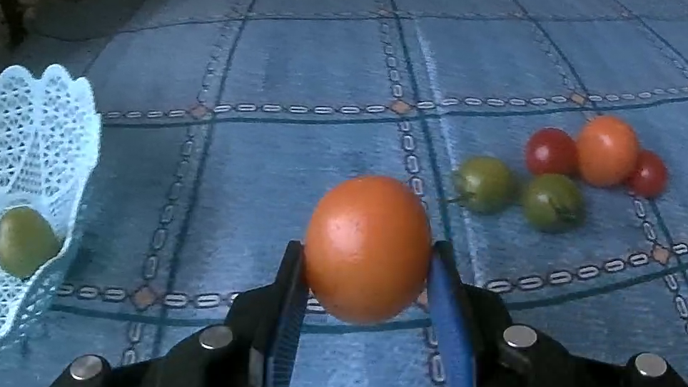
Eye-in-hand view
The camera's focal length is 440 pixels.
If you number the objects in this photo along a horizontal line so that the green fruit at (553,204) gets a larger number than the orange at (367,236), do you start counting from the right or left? left
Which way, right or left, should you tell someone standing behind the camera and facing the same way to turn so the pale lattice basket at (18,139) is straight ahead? left
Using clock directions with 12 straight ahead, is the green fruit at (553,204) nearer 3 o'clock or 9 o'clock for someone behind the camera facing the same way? 3 o'clock
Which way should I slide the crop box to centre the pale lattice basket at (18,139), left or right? left
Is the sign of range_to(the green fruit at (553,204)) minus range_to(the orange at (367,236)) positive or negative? positive
